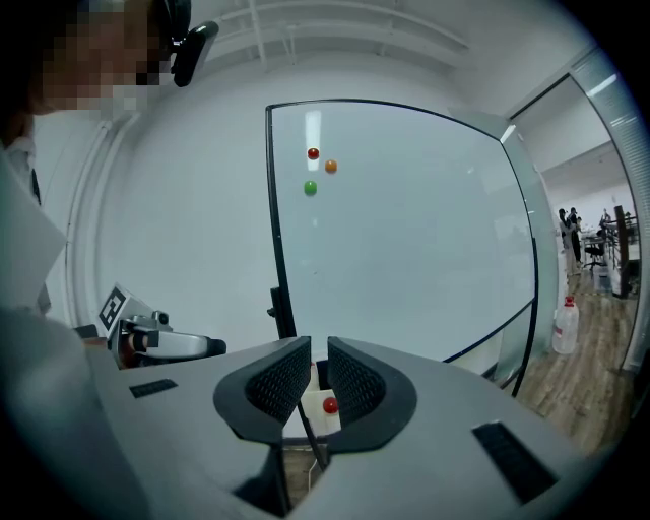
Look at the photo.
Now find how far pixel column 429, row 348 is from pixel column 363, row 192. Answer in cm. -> 45.7
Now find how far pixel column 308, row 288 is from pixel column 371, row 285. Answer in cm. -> 14.5
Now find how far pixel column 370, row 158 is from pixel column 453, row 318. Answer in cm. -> 50.5
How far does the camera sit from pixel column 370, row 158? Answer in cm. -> 35.6
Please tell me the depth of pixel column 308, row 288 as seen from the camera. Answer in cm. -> 33.8
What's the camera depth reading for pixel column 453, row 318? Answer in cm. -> 34.8
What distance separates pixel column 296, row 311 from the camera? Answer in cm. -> 33.5
